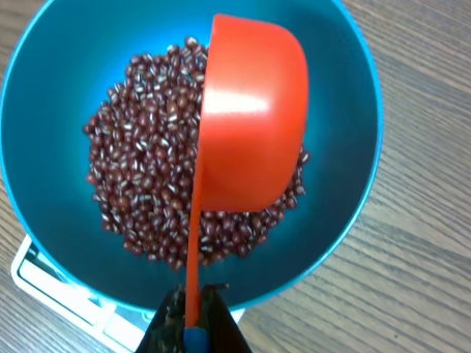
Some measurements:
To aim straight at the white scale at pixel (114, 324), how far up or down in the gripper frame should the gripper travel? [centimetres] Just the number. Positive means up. -10.8
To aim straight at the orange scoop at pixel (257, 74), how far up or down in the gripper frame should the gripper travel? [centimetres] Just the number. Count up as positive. +6.1
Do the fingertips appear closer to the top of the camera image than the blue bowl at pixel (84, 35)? no
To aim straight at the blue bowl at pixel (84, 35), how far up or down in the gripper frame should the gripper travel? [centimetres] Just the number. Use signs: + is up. +6.9
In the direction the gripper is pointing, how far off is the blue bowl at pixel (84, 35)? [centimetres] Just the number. 11.9
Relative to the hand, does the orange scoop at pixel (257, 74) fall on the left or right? right
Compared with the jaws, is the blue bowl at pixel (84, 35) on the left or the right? left
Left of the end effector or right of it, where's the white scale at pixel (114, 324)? left
